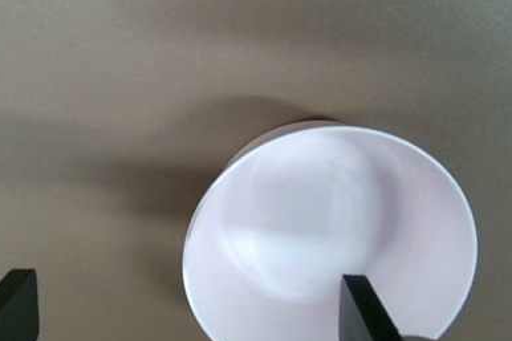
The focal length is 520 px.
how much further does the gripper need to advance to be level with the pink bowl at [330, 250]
0.086 metres more.
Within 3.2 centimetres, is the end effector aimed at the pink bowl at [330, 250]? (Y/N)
N
